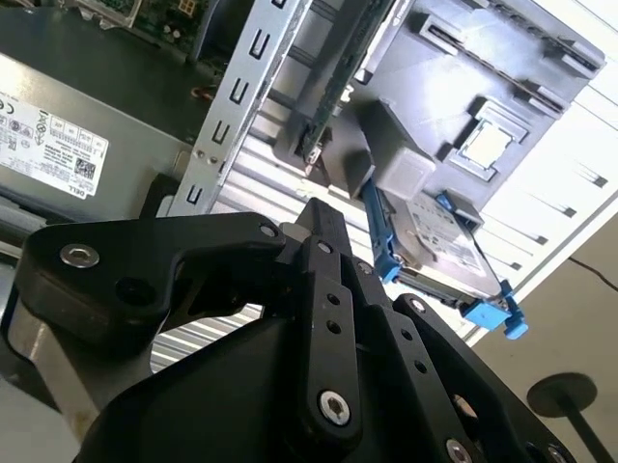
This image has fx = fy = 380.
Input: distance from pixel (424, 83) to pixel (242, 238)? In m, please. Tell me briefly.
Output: About 0.283 m.
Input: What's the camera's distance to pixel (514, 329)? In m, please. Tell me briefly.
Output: Somewhere near 0.261 m.
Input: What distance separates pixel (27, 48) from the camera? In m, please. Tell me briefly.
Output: About 0.196 m from the camera.
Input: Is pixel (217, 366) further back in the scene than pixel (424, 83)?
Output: No
